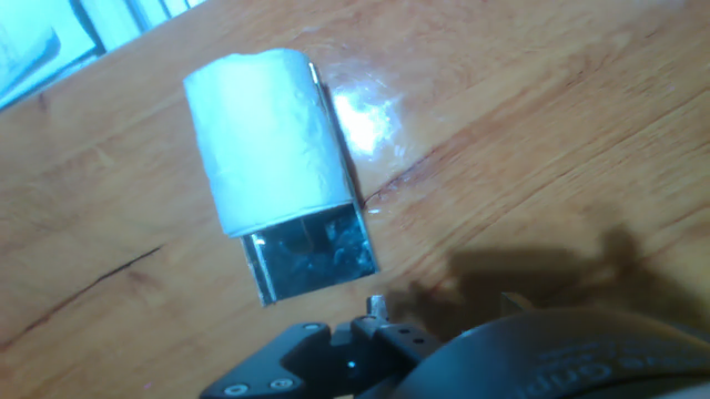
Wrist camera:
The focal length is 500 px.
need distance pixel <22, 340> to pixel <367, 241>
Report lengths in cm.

32.3

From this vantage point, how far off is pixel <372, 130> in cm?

42.2

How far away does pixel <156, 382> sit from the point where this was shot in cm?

44.3

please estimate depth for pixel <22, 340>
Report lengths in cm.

44.8

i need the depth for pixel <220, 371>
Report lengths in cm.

43.9

